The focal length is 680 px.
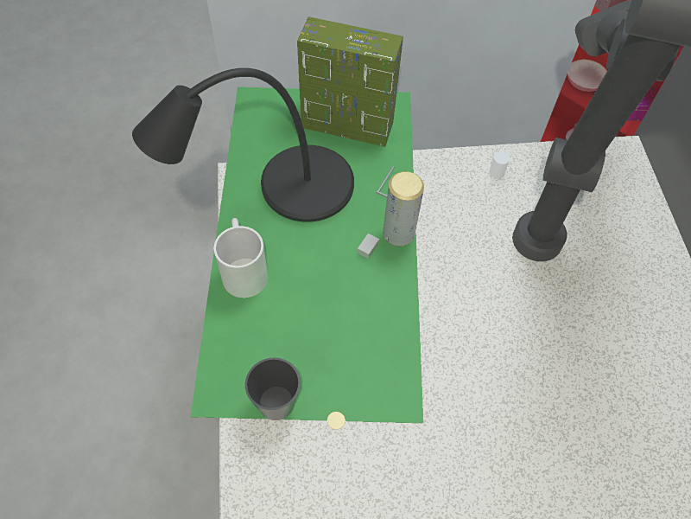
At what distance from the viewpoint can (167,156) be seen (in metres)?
0.919

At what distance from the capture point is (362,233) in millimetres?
1122

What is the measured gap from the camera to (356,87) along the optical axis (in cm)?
111.7

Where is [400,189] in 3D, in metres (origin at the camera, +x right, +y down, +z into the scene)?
(0.081, -0.104, 1.003)

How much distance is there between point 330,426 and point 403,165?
48.4 centimetres

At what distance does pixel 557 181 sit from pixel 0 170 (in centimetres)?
191.2

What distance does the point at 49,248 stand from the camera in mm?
2065

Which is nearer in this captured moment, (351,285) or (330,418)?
(330,418)

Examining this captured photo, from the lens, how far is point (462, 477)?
92.1 cm

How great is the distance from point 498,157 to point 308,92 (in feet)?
1.123

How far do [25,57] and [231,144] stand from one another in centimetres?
168.5

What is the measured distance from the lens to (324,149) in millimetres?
1190

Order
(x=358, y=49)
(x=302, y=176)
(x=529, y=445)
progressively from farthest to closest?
1. (x=302, y=176)
2. (x=358, y=49)
3. (x=529, y=445)

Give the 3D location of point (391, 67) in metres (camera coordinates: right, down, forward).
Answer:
(0.072, -0.298, 1.060)

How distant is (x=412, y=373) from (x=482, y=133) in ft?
3.031

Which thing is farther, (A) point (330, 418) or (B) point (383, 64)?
(B) point (383, 64)

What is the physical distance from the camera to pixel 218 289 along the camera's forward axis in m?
1.061

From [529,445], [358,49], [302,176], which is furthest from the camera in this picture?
[302,176]

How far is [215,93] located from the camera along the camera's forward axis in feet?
7.918

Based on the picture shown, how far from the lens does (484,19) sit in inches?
56.21

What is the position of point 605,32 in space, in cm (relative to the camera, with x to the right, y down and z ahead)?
(35.4, -30.9, 92.9)

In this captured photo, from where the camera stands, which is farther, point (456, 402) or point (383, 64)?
point (383, 64)

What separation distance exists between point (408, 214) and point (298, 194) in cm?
21.0
